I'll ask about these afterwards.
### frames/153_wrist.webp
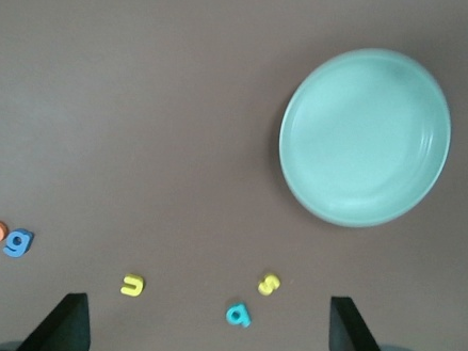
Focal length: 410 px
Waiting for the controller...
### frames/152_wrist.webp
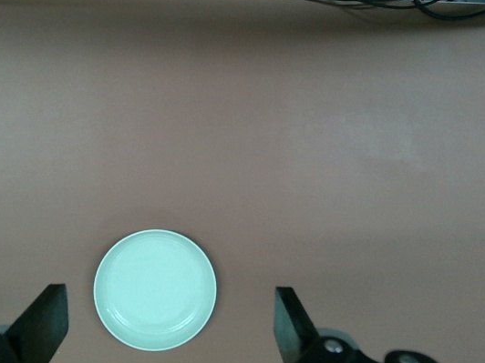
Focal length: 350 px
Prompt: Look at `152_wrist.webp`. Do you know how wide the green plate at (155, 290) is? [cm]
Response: About 20.1 centimetres, judging by the image.

